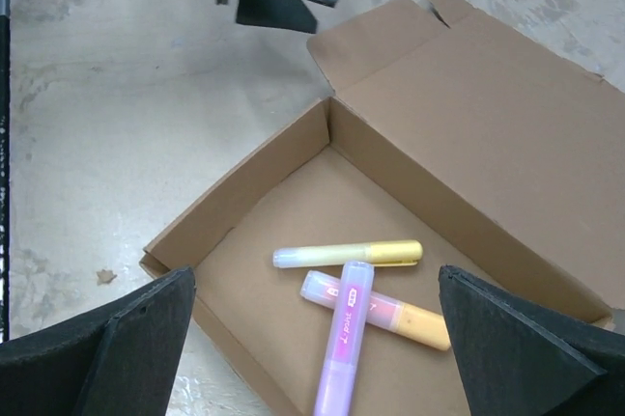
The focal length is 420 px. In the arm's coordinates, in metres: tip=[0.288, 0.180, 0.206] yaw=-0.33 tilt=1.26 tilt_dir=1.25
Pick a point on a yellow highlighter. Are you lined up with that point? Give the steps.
Yellow highlighter: at (387, 254)
Spot straight below the gripper: (323, 332)
Error right in the picture ≈ 0.051 m
Error up in the picture ≈ 0.057 m
Picture right, in the arm's axes = (cos(yaw), sin(yaw)) = (cos(-0.33), sin(-0.33)) = (0.946, -0.324)
Picture up, in the arm's axes = (-sin(yaw), cos(yaw)) = (0.324, 0.946)
Move = error right × picture right + error up × picture up = 0.051 × (0.946, -0.324) + 0.057 × (0.324, 0.946) = (0.067, 0.037) m
Target = tip + move = (0.288, 0.180) + (0.067, 0.037) = (0.355, 0.217) m
Length of the move = √(0.067² + 0.037²) = 0.077 m
Lined up (within 0.02 m)? 0.077 ≥ 0.02, so no
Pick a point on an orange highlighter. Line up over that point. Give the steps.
Orange highlighter: at (392, 315)
Spot straight below the gripper: (323, 332)
Error right in the picture ≈ 0.051 m
Error up in the picture ≈ 0.010 m
Picture right, in the arm's axes = (cos(yaw), sin(yaw)) = (cos(-0.33), sin(-0.33)) = (0.946, -0.324)
Picture up, in the arm's axes = (-sin(yaw), cos(yaw)) = (0.324, 0.946)
Move = error right × picture right + error up × picture up = 0.051 × (0.946, -0.324) + 0.010 × (0.324, 0.946) = (0.051, -0.007) m
Target = tip + move = (0.288, 0.180) + (0.051, -0.007) = (0.339, 0.173) m
Length of the move = √(0.051² + (-0.007)²) = 0.051 m
Already lined up (within 0.02 m)? 0.051 ≥ 0.02, so no
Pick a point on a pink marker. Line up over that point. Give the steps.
Pink marker: at (355, 297)
Spot straight below the gripper: (323, 332)
Error right in the picture ≈ 0.024 m
Error up in the picture ≈ 0.022 m
Picture right, in the arm's axes = (cos(yaw), sin(yaw)) = (cos(-0.33), sin(-0.33)) = (0.946, -0.324)
Picture up, in the arm's axes = (-sin(yaw), cos(yaw)) = (0.324, 0.946)
Move = error right × picture right + error up × picture up = 0.024 × (0.946, -0.324) + 0.022 × (0.324, 0.946) = (0.030, 0.013) m
Target = tip + move = (0.288, 0.180) + (0.030, 0.013) = (0.318, 0.193) m
Length of the move = √(0.030² + 0.013²) = 0.033 m
Already lined up (within 0.02 m)? 0.033 ≥ 0.02, so no
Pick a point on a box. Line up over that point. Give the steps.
Box: at (475, 151)
Spot straight below the gripper: (323, 332)
Error right in the picture ≈ 0.123 m
Error up in the picture ≈ 0.133 m
Picture right, in the arm's axes = (cos(yaw), sin(yaw)) = (cos(-0.33), sin(-0.33)) = (0.946, -0.324)
Picture up, in the arm's axes = (-sin(yaw), cos(yaw)) = (0.324, 0.946)
Move = error right × picture right + error up × picture up = 0.123 × (0.946, -0.324) + 0.133 × (0.324, 0.946) = (0.159, 0.086) m
Target = tip + move = (0.288, 0.180) + (0.159, 0.086) = (0.447, 0.266) m
Length of the move = √(0.159² + 0.086²) = 0.181 m
Already lined up (within 0.02 m)? 0.181 ≥ 0.02, so no
